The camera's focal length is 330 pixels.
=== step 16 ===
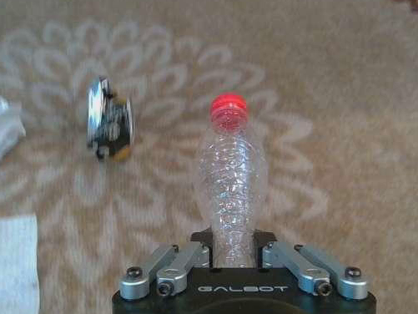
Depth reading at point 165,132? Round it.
13 inches.
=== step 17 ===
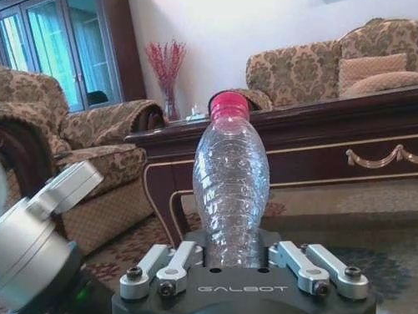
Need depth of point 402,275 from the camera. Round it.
Estimated at 36 inches.
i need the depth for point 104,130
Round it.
It's 72 inches away.
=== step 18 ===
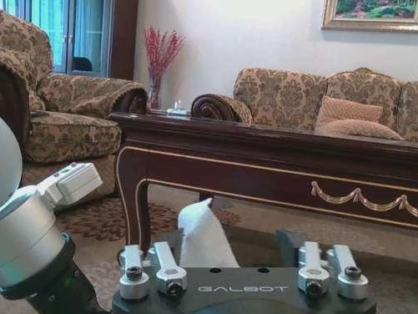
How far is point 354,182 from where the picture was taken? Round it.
It's about 33 inches away.
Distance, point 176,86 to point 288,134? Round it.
I get 101 inches.
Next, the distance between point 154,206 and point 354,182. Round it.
It's about 47 inches.
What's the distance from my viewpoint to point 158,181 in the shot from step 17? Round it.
Roughly 41 inches.
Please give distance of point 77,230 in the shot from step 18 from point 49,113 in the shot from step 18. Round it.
I get 20 inches.
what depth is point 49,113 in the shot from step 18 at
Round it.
I'd say 56 inches.
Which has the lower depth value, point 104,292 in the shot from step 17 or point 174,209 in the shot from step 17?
Going with point 104,292 in the shot from step 17.
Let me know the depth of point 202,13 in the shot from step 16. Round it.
Roughly 19 inches.
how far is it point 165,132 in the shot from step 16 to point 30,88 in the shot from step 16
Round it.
I get 6 inches.
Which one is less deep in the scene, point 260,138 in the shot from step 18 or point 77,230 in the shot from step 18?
Point 260,138 in the shot from step 18 is closest.
